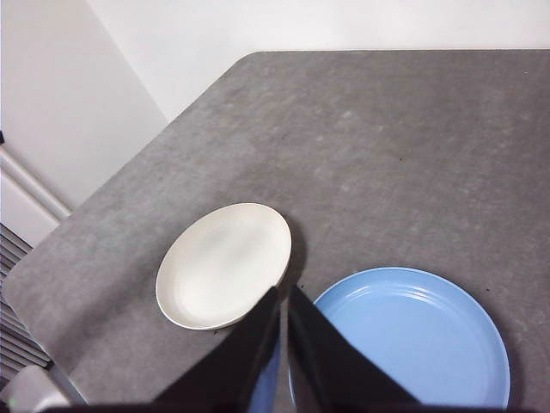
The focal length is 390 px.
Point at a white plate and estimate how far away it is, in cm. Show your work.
Position in the image: (226, 260)
Opposite edges: (169, 317), (276, 212)
Size in the image = sqrt((276 - 169)**2 + (317 - 212)**2) = 150 px
Physical size ~ 19.9 cm
Depth = focal length * physical size / size in the image = 390 * 19.9 / 150 = 51.7 cm
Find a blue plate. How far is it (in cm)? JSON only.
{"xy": [407, 318], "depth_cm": 40.6}
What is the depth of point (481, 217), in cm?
45.9
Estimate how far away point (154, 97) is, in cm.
152.4
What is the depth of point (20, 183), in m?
1.275
